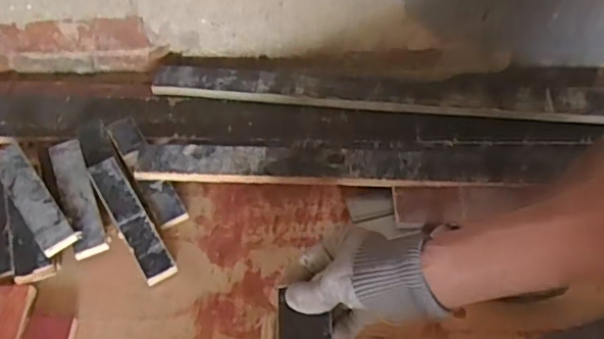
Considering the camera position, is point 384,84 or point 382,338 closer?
point 382,338

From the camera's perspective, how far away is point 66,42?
0.80 meters

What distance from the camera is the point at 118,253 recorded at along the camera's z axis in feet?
2.06

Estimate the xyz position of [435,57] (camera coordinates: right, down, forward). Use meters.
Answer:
(0.188, -0.158, 0.837)

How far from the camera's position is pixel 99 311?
60.3 centimetres

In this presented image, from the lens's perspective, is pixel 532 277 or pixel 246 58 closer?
pixel 532 277

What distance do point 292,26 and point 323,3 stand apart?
5.4 centimetres

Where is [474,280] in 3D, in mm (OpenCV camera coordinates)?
(130, 83, 445)

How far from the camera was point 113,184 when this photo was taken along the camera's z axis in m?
0.67

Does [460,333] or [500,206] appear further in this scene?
[500,206]

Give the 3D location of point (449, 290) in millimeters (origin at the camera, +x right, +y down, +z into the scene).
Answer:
(113, 93, 454)

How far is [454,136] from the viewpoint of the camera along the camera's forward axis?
742 mm

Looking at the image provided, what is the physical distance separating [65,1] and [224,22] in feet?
0.65

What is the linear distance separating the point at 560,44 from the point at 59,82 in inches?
26.88

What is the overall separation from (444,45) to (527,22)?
0.359 feet

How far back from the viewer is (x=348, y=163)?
2.246 ft

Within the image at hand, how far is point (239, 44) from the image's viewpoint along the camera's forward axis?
31.44 inches

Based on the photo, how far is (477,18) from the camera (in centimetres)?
76.8

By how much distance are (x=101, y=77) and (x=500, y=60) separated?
0.56 metres

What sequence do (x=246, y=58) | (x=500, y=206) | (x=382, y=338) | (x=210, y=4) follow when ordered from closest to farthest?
(x=382, y=338) → (x=500, y=206) → (x=210, y=4) → (x=246, y=58)

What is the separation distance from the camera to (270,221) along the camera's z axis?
2.221 ft

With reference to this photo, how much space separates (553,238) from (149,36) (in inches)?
22.84

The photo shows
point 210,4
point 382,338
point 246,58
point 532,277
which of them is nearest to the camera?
point 532,277
